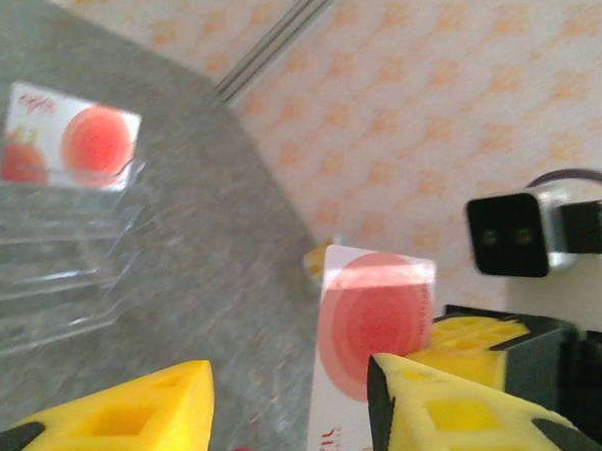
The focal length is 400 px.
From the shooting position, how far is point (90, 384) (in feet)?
0.84

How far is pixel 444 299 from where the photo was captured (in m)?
0.69

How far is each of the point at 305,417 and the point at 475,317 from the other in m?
0.28

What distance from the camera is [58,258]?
0.29 m

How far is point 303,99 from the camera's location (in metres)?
0.79

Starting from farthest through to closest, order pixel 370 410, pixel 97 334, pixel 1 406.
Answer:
pixel 97 334
pixel 1 406
pixel 370 410

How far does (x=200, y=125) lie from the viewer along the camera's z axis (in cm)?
63.7

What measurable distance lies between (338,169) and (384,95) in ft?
0.51

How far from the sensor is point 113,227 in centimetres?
35.8

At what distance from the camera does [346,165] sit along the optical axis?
0.76m

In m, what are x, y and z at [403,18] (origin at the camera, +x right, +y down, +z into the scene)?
(0.181, -0.366, 0.708)

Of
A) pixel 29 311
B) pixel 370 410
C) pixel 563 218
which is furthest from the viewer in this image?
pixel 29 311

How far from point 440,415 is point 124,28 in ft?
2.27

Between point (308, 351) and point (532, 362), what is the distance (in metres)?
0.36

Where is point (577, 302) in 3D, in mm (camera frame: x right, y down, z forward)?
(128, 36, 186)

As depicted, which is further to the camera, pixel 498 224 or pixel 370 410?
pixel 498 224

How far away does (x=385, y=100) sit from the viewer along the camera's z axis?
0.72 m

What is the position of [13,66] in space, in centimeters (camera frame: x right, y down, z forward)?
(-27.9, -15.5, 37.7)

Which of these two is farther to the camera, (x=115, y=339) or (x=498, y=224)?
(x=115, y=339)

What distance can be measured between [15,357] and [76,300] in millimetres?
58

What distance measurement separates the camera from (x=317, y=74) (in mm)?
778

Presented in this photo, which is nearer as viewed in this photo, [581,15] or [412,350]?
[412,350]

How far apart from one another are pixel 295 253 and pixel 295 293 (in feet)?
0.31
